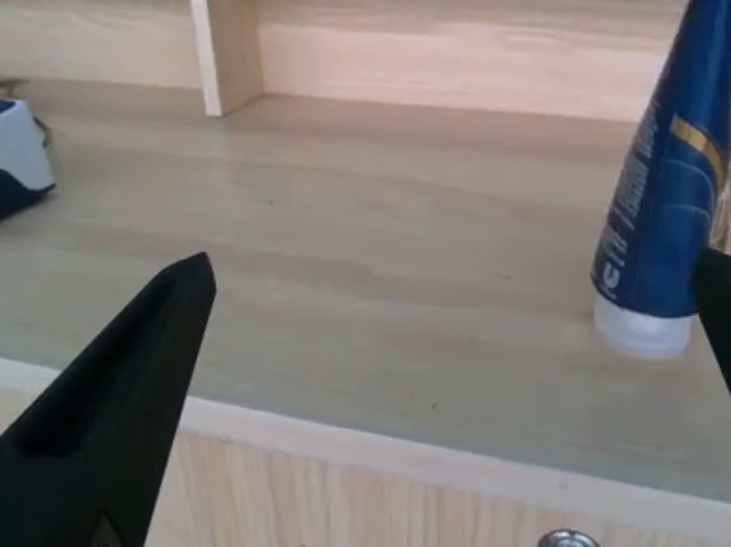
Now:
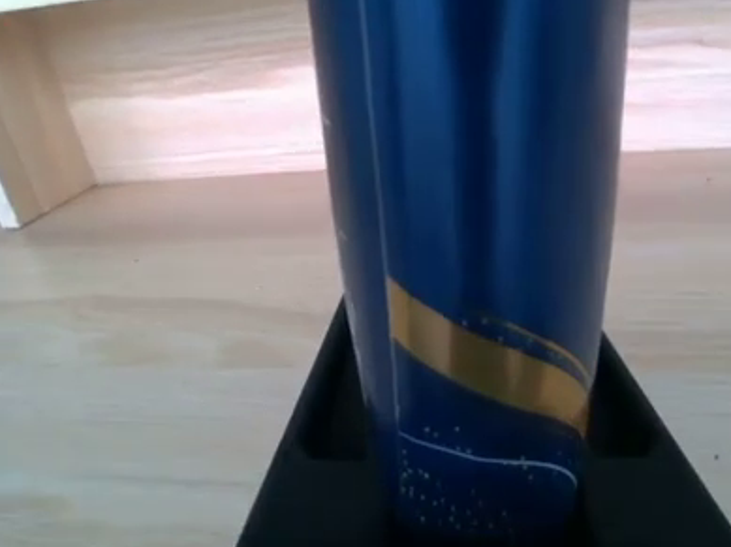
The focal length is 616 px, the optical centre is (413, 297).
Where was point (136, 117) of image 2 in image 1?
[315, 44]
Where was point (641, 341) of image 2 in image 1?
[723, 238]
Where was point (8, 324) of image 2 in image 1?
[256, 177]
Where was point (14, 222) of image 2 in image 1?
[218, 112]
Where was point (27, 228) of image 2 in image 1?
[225, 118]
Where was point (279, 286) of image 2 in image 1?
[456, 179]
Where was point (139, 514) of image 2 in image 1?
[418, 280]
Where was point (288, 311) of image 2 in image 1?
[470, 193]
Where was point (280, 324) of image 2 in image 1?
[467, 200]
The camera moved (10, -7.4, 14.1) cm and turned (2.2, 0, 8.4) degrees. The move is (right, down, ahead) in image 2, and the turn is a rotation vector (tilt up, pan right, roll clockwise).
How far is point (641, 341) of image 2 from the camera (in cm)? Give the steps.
Same point in image 1: (723, 238)
Lens distortion: small
With the camera's turn undone = (723, 238) rotated by (-2.2, 0, -8.4) degrees = (711, 217)
Disparity in y = 217 - 341 = -124 px
Pixels from centre = 217 - 297 = -80 px
Depth = (focal length * move down - pixels from centre * move ahead) / disparity = (616 * (-7.4) - (-80) * 14.1) / (-124) = (-4558.4 - (-1128)) / (-124) = -3430.4 / (-124) = 27.7 cm
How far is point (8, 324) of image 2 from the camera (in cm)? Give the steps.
Same point in image 1: (256, 177)
Lens distortion: small
With the camera's turn undone = (256, 177) rotated by (-2.2, 0, -8.4) degrees = (243, 225)
Disparity in x = 243 - 8 = 235 px
Pixels from centre = 243 - 413 = -170 px
Depth = (focal length * move right - pixels from centre * move ahead) / disparity = (616 * 10 - (-170) * 14.1) / 235 = (6160 - (-2397)) / 235 = 8557 / 235 = 36.4 cm
